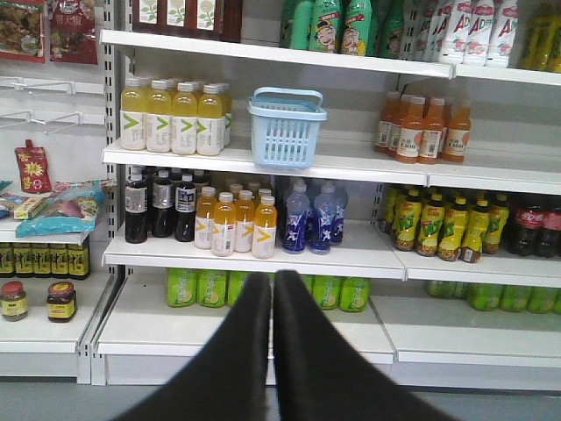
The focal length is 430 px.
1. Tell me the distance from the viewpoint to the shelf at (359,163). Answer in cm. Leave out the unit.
116
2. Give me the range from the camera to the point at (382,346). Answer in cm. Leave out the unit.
129
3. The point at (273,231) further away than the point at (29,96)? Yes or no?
No.
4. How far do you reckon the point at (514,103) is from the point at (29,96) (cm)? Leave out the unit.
154
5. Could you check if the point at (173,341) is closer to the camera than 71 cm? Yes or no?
No.
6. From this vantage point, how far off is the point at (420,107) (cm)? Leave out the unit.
118
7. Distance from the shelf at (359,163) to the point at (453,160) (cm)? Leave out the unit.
30
